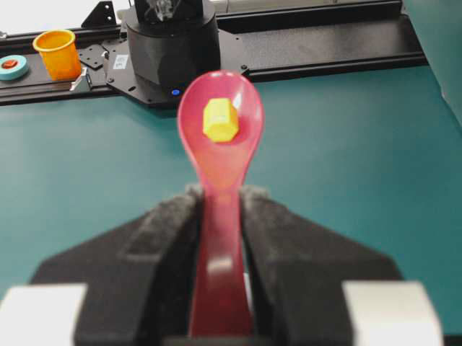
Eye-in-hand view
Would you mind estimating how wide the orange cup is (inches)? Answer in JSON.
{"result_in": 1.9}

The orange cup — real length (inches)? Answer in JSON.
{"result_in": 2.8}

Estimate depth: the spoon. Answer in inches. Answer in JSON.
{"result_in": 6.8}

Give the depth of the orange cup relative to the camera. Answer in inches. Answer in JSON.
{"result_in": 24.7}

